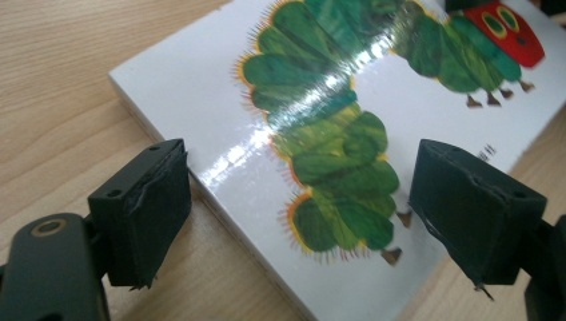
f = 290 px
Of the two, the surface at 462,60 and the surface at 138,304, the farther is the surface at 462,60.
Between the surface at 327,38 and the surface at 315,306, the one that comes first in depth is the surface at 315,306.
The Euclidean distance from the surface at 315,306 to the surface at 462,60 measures 13.9 cm.
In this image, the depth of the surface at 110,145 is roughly 11.0 cm.
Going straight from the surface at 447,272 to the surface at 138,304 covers 11.7 cm.
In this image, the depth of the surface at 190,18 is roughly 14.8 cm.
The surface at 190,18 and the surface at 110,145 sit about 8.0 cm from each other.
